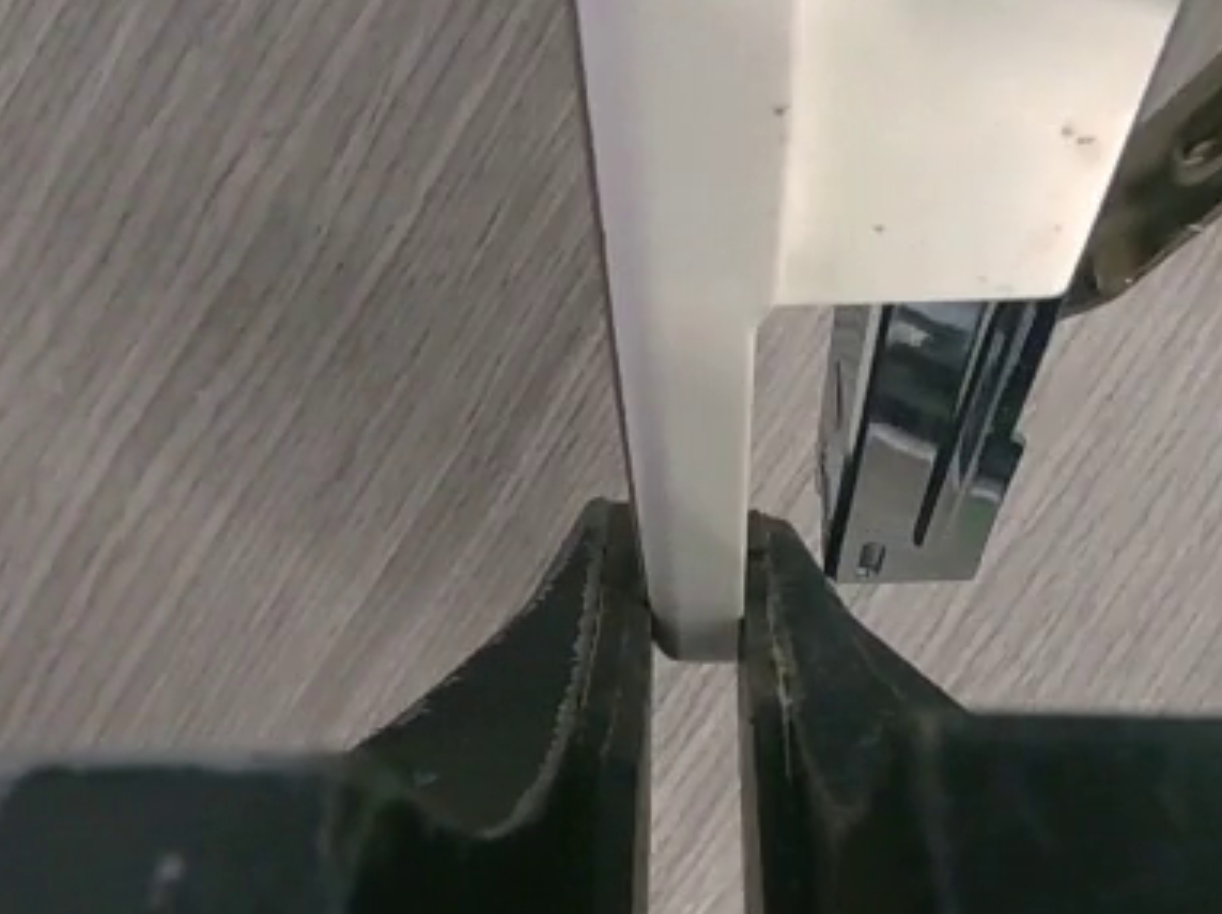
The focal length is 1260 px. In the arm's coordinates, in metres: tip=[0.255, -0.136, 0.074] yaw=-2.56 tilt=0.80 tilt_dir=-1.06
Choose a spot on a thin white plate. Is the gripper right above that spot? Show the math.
Thin white plate: at (684, 91)
Spot straight below the gripper: (690, 539)
Offset right in the picture ≈ -0.007 m
Offset up in the picture ≈ 0.039 m
Picture right, in the arm's axes = (cos(yaw), sin(yaw)) = (cos(-2.56), sin(-2.56)) = (-0.836, -0.549)
Picture up, in the arm's axes = (-sin(yaw), cos(yaw)) = (0.549, -0.836)
Move = offset right × picture right + offset up × picture up = -0.007 × (-0.836, -0.549) + 0.039 × (0.549, -0.836) = (0.027, -0.029) m
Goal = tip + move = (0.255, -0.136) + (0.027, -0.029) = (0.282, -0.165) m
Length of the move = √(0.027² + (-0.029)²) = 0.040 m
Lined up (within 0.02 m)? 0.040 ≥ 0.02, so no
